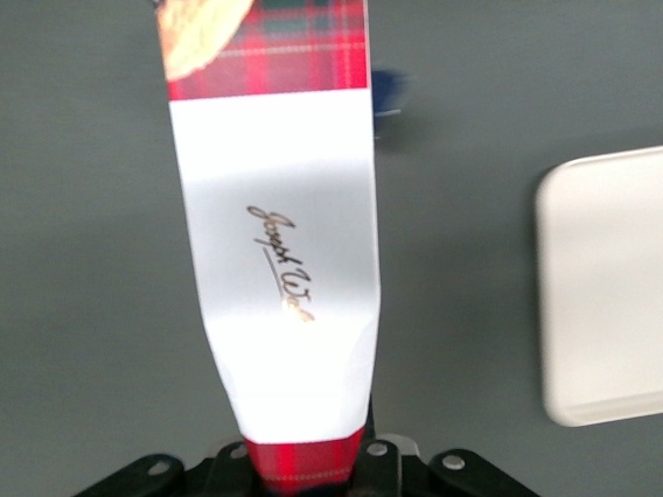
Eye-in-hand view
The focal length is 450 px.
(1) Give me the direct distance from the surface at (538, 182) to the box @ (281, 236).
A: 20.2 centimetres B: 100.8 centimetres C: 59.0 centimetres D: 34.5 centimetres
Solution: D
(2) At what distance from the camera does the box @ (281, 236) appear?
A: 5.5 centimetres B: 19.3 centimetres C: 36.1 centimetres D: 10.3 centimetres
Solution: D
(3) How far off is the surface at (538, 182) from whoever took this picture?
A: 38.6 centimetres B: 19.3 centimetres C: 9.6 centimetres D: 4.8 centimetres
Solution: A
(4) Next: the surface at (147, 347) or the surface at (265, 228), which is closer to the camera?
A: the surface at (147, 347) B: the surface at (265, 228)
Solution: B
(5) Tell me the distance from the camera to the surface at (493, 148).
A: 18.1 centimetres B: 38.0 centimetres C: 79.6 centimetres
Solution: B
